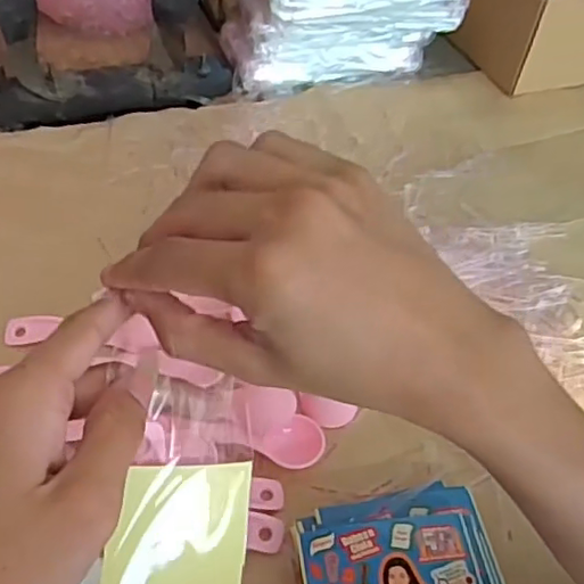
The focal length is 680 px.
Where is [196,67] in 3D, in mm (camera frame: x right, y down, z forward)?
(-94, -218, 682)

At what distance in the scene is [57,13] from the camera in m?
0.693

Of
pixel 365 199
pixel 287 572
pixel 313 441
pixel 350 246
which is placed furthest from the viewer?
pixel 313 441

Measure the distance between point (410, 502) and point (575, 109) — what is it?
0.482m

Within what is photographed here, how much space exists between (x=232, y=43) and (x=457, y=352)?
54.9 centimetres

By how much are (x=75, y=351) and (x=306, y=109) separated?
48.8 cm

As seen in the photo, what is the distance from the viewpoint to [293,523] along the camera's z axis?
15.00 inches

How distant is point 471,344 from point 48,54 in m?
0.619

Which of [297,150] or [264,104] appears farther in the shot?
[264,104]

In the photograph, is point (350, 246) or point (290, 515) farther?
point (290, 515)

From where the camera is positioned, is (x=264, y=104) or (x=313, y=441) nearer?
(x=313, y=441)

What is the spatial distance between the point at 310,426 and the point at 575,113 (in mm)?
463

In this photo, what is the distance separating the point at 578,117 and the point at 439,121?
13.5 centimetres

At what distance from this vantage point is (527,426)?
0.250 metres

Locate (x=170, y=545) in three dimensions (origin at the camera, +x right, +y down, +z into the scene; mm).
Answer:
(-46, 97, 251)

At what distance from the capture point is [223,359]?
24.6 centimetres

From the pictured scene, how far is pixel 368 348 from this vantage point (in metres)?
0.226

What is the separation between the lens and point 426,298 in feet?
0.774

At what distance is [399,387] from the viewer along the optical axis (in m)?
0.236

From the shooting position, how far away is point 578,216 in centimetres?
56.6

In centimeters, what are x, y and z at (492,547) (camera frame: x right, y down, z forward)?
(11.0, 14.0, 36.7)

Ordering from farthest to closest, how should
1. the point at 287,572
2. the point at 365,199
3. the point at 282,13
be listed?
the point at 282,13 > the point at 287,572 > the point at 365,199

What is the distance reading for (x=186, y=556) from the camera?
0.255 m
